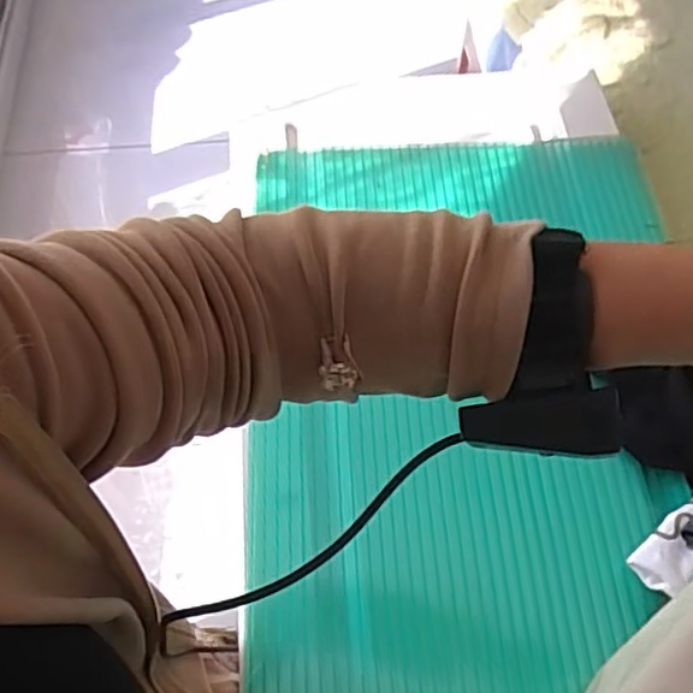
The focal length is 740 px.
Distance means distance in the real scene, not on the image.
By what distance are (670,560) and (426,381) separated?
1.008 ft

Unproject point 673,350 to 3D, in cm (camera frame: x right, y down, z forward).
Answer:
(14.3, 0.5, 33.8)

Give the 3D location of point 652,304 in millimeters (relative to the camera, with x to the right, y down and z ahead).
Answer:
(127, -14, 322)

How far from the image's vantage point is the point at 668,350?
340 mm

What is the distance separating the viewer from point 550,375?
34.5 cm

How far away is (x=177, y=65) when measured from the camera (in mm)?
1981

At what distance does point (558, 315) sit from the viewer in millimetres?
331

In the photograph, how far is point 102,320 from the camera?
27.4 centimetres

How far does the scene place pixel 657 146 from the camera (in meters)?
0.942

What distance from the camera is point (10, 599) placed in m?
0.235

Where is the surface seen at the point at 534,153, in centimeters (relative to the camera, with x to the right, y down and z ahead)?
(20.5, -20.4, 87.4)

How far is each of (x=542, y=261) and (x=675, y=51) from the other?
884mm

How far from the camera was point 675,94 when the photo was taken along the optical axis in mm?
1001

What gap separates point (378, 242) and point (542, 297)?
75 millimetres

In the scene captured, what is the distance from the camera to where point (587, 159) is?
87.5 cm

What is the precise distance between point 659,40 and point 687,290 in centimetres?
89.6
